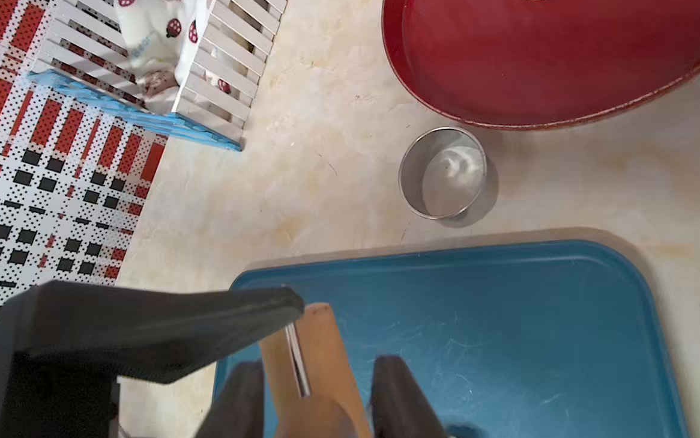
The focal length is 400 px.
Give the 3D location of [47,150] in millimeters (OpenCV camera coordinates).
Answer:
(-476, -101, 584)

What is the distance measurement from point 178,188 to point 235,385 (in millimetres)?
590

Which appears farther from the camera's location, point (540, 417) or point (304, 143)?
point (304, 143)

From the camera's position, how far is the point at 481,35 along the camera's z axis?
0.359m

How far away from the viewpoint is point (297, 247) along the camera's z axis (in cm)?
43.8

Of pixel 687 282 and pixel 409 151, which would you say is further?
pixel 409 151

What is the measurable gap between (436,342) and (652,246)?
0.151 m

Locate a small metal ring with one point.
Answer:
(443,173)

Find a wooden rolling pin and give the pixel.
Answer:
(325,343)

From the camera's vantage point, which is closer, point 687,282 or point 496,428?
point 687,282

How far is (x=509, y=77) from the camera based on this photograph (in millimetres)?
335

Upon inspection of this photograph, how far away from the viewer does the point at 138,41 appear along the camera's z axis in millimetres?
612

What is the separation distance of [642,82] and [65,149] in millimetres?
730

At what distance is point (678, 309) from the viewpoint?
0.841ft

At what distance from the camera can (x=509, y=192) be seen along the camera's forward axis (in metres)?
0.322

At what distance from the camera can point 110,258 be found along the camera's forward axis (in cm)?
69.5

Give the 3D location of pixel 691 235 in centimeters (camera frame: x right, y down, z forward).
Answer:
(19.8, 0.6, 25.8)

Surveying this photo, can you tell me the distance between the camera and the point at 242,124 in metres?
0.541

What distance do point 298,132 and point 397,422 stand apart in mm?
431
